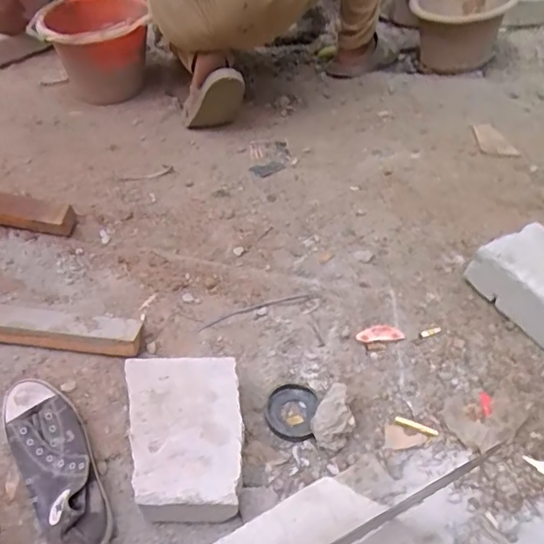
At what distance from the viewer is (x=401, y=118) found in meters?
1.285

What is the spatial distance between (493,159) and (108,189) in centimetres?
83.7

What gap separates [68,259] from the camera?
36.07 inches

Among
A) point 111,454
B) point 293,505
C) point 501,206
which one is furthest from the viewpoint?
point 501,206

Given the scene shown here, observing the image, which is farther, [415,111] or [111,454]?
[415,111]

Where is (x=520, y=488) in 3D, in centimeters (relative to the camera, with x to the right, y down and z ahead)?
(31.6, 27.9, 67.3)

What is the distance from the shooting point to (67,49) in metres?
1.181

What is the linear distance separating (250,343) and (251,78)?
0.885 meters

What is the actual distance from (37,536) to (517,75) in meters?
1.540

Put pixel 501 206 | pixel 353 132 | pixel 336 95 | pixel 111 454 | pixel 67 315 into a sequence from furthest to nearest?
pixel 336 95 > pixel 353 132 > pixel 501 206 > pixel 67 315 > pixel 111 454

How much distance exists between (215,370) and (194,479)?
15.2 cm

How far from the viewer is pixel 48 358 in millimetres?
786

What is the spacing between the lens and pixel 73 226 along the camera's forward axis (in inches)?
38.18

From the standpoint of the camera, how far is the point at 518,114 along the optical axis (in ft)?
4.217

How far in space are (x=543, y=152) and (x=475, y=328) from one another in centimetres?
54.2

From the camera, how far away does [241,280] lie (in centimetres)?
91.6

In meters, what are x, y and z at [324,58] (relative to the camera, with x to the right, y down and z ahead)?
(0.145, -0.619, 1.523)

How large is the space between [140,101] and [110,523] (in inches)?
42.76

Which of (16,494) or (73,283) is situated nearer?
(16,494)

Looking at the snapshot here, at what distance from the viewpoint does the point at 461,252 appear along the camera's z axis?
96.3 cm

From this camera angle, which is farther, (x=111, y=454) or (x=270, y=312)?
(x=270, y=312)

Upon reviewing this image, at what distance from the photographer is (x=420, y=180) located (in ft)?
3.702

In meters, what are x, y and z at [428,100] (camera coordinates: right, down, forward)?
(0.383, -0.426, 1.331)
